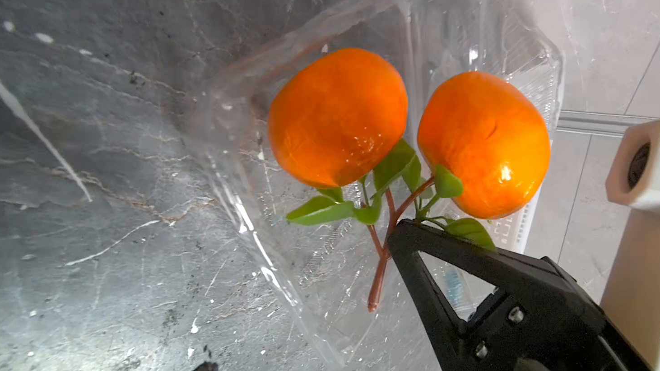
- To bring the container near [323, 269] to the orange near [483, 132], is the motion to the right or to the left in the image?
- Right.
- I'm curious, is the orange near [483, 132] wider than 0.9 in? Return a boolean.
- True
- can you tell me if the container near [323, 269] is down or up from the orange near [483, 132] in the picture?
- Down.
- To reach where the orange near [483, 132] sits, must the container near [323, 269] move closer to the camera or farther from the camera?
- Closer.
